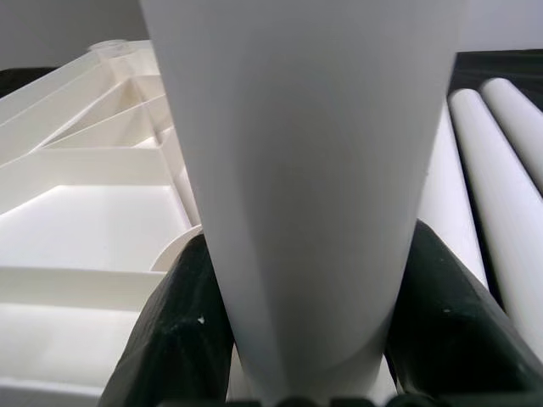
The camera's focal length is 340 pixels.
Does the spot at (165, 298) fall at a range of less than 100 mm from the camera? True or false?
True.
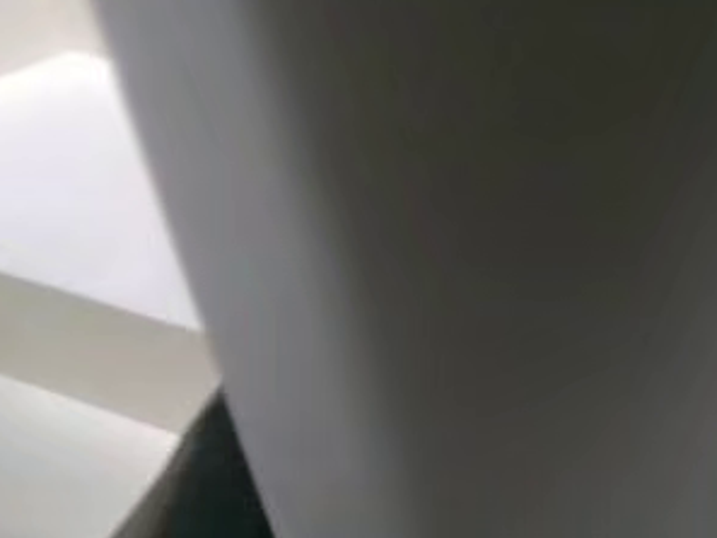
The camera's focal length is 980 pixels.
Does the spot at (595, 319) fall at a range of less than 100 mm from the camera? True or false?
True.
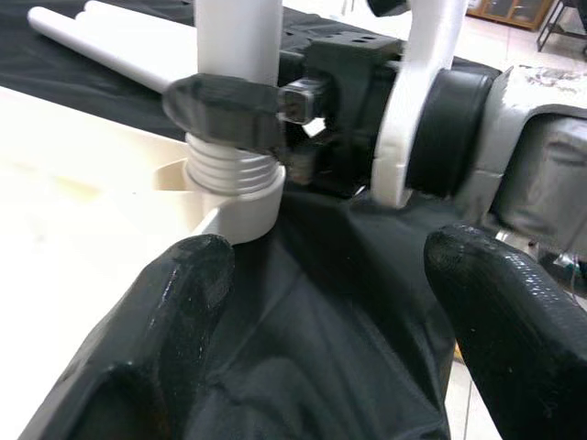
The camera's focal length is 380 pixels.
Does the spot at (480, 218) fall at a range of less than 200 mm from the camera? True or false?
True.
